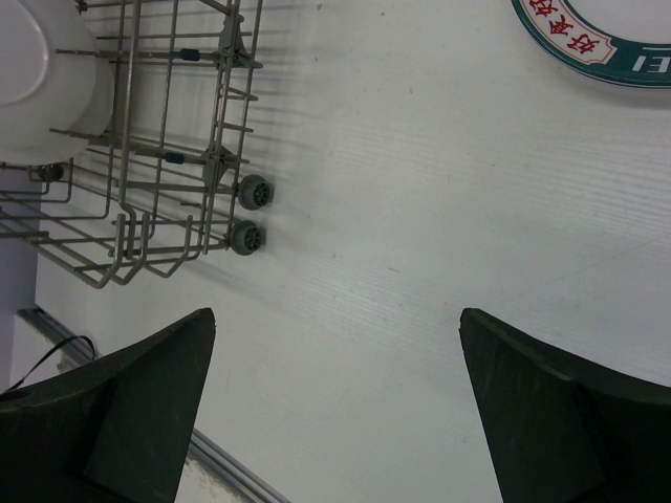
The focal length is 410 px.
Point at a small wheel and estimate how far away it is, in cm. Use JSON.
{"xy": [255, 191], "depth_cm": 40.4}
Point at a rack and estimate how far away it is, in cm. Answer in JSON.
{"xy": [148, 201], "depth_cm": 54.1}
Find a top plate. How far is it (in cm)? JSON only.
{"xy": [613, 41], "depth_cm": 23.7}
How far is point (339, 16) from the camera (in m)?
0.370
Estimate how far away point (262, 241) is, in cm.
43.2
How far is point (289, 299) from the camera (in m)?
0.416
